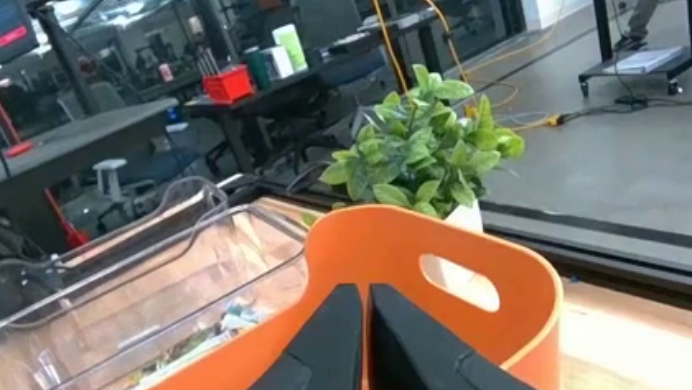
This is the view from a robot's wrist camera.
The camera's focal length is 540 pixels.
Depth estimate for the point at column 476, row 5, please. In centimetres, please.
That's 461.1 centimetres.
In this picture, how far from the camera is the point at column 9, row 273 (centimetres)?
Its depth is about 58.1 centimetres.
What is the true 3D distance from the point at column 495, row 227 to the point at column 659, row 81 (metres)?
Approximately 3.070 metres.
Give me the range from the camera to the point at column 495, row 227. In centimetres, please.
I'd say 47.7 centimetres.
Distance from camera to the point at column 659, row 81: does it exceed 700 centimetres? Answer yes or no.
no
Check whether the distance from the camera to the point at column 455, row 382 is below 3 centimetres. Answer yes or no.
no
